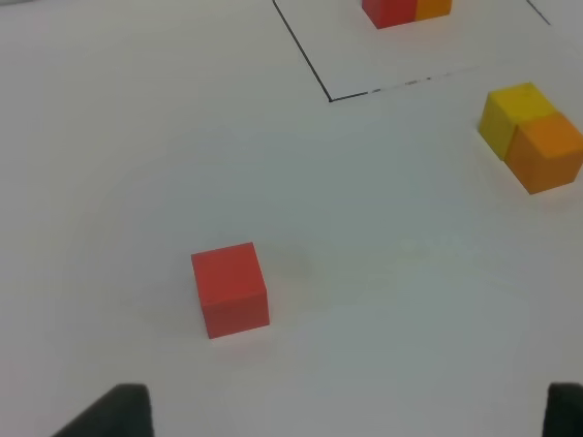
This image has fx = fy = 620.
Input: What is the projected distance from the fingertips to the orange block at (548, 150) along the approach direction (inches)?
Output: 13.6 in.
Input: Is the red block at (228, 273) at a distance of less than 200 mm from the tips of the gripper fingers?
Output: No.
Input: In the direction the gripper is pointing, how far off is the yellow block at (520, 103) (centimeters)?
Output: 38.8 cm.
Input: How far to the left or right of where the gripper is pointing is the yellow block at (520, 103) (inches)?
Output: 5.5 in to the right.
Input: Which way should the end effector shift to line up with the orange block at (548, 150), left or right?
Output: Right.
